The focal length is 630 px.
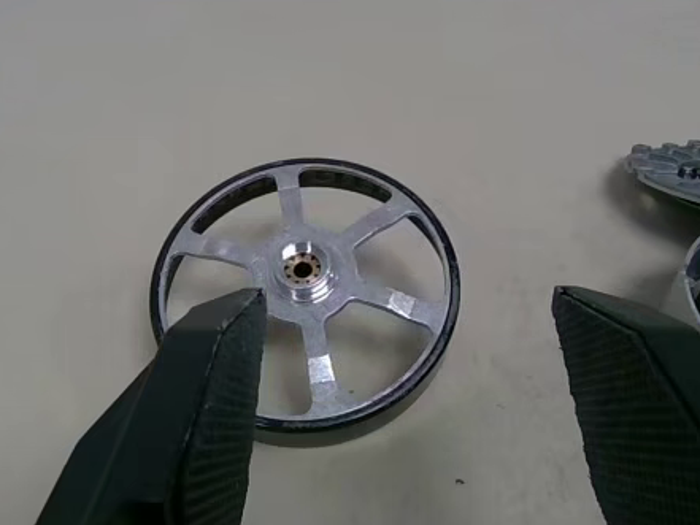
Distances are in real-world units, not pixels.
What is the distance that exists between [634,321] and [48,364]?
0.145 metres

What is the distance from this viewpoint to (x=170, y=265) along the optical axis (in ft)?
0.534

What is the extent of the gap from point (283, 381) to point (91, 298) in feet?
0.213

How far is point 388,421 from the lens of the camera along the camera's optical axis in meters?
0.155

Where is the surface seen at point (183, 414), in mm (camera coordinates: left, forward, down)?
(17, 65, 16)

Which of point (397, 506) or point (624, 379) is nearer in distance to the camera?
point (624, 379)

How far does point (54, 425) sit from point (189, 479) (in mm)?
107

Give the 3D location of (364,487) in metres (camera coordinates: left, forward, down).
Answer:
(-0.003, 0.142, 0.051)

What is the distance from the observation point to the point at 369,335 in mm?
174

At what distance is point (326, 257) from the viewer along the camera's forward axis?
0.157 metres

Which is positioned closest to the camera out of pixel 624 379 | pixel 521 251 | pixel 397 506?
pixel 624 379

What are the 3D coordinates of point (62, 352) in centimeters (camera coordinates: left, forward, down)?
(7.8, 16.7, 2.4)

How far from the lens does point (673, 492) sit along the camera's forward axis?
6.6 centimetres

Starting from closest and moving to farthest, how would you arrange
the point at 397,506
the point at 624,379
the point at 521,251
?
1. the point at 624,379
2. the point at 397,506
3. the point at 521,251

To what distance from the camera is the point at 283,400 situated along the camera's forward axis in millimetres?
158

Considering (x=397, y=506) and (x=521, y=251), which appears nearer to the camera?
(x=397, y=506)

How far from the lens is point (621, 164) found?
0.250 m

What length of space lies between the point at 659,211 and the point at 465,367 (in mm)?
111

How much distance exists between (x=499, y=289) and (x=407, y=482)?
0.235 ft

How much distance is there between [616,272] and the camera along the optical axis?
203 mm

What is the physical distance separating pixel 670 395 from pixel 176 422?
52 mm

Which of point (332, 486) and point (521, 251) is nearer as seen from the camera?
point (332, 486)

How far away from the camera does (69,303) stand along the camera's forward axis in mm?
180
